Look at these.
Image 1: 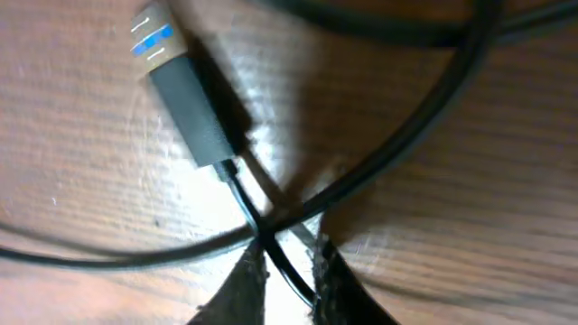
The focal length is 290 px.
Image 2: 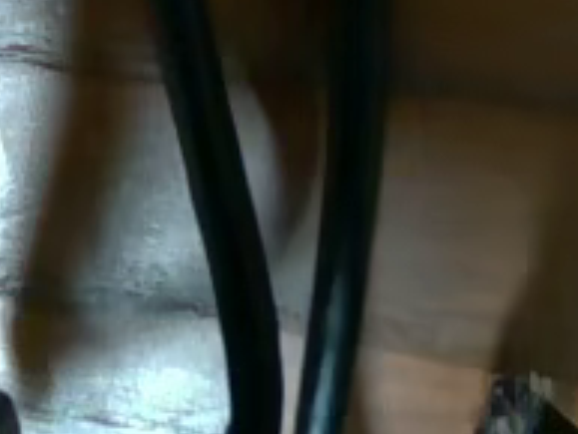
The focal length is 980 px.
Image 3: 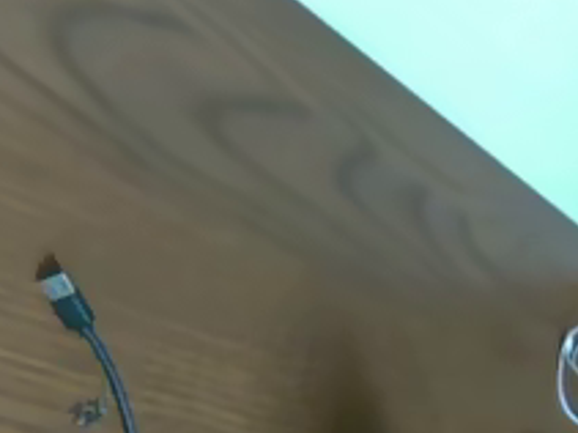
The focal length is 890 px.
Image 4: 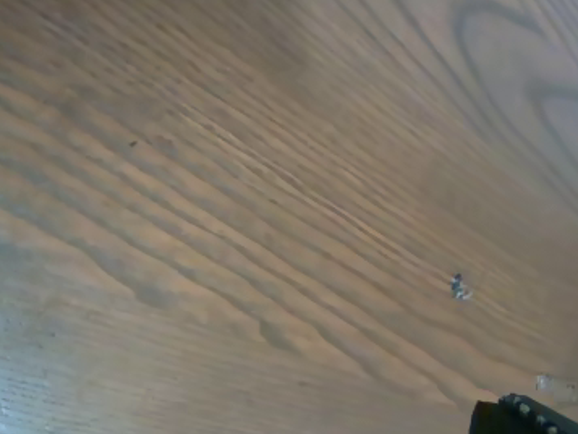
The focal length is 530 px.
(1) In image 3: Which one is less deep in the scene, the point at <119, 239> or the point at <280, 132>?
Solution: the point at <119, 239>
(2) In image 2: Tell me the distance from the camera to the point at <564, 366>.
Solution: about 0.101 meters
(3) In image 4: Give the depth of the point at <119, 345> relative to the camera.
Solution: about 0.255 meters
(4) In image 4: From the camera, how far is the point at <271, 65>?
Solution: about 0.288 meters
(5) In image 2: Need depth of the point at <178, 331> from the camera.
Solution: about 0.097 meters
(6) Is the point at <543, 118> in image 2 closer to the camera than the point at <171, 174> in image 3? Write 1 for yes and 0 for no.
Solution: 1
